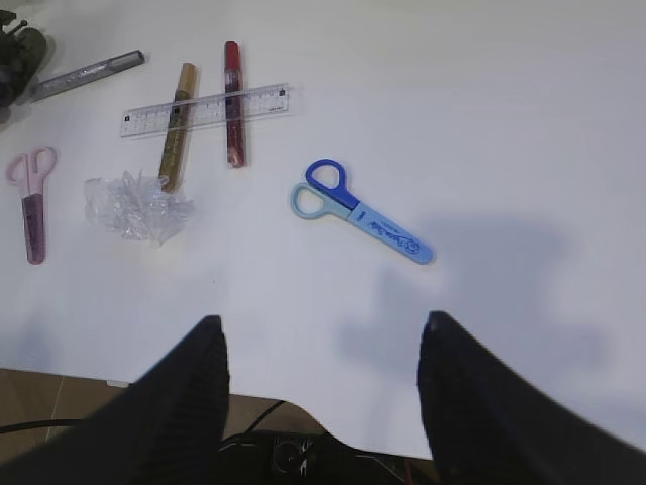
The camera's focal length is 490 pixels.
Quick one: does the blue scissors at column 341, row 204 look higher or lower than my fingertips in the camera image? higher
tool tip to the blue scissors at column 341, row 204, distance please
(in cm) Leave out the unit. 26.4
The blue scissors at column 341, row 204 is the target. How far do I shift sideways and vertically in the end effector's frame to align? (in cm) 2.1 right, then 7.1 down
